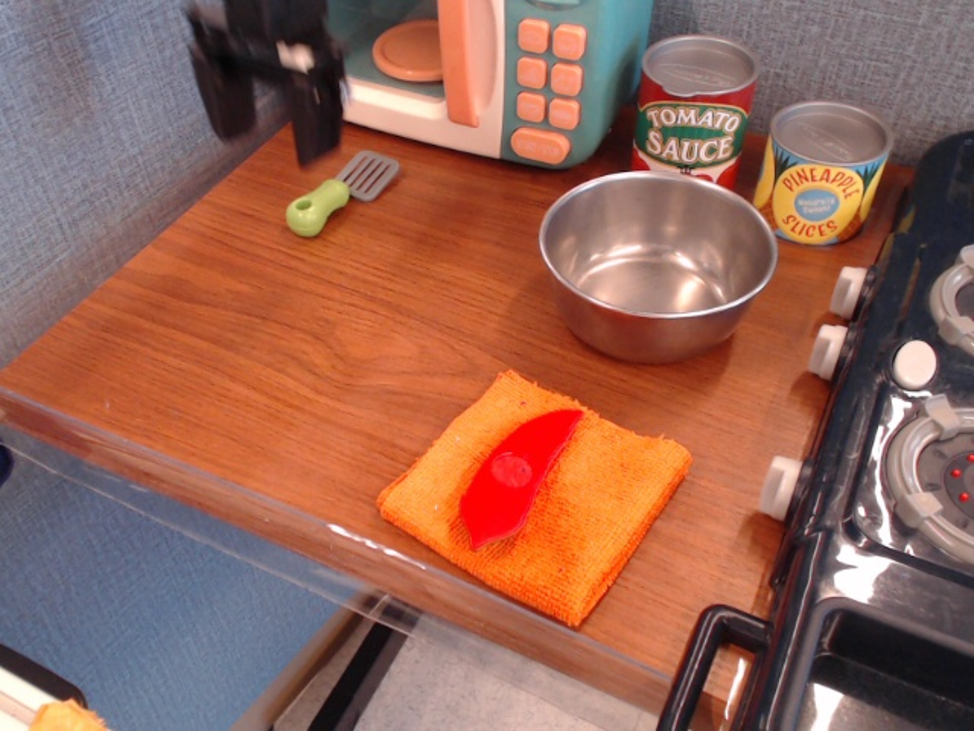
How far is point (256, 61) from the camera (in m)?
0.471
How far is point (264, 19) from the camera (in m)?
0.443
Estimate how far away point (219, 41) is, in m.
0.483
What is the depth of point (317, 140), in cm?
46.7
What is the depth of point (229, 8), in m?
0.451
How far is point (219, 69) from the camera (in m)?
0.484
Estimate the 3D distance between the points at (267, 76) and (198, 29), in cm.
5.0
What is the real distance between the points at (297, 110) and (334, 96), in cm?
2.0
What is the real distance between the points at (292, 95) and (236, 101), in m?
0.063
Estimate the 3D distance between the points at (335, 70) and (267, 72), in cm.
4.5
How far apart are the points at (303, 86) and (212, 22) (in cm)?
6.5
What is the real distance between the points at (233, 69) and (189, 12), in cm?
3.5
